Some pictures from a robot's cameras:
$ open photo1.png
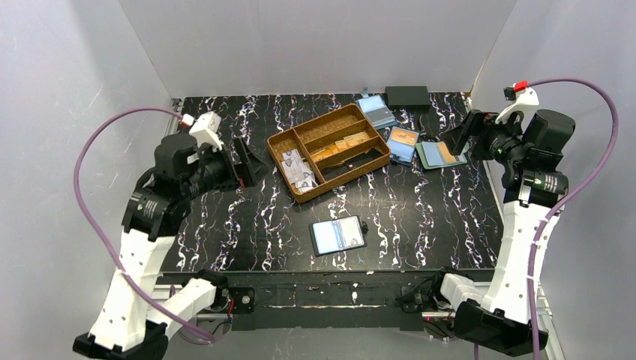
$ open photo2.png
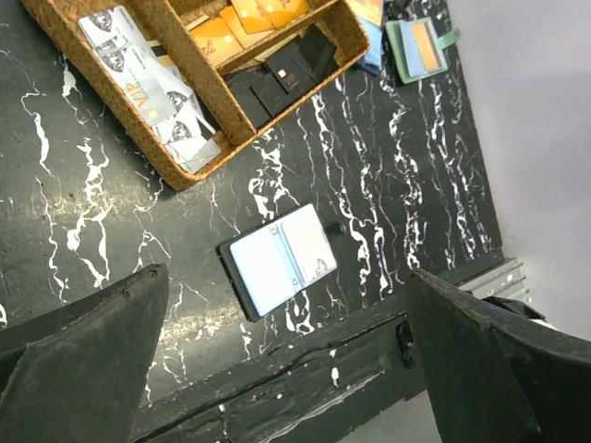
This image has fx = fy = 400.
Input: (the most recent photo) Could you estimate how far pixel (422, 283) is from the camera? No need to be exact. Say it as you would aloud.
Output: thirteen centimetres
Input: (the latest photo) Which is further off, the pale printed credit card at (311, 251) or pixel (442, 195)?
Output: pixel (442, 195)
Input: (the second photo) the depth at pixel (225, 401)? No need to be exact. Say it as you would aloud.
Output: forty-six centimetres
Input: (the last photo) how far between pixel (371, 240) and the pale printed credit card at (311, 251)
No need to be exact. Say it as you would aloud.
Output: twelve centimetres
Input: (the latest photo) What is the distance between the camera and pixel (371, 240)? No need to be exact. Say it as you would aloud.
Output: sixty-one centimetres
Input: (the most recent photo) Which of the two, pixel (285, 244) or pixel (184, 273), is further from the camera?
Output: pixel (285, 244)
